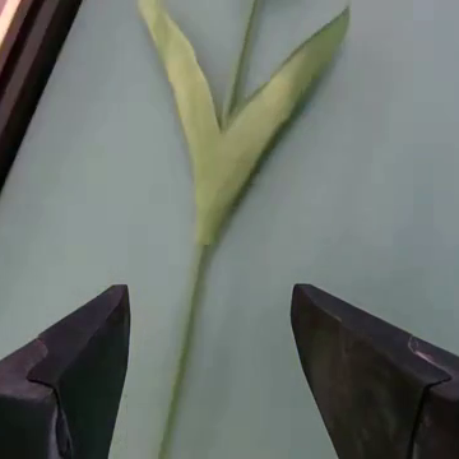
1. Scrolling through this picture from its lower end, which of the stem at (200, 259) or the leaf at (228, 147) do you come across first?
the stem
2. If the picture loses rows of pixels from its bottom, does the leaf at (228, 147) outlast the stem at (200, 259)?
yes
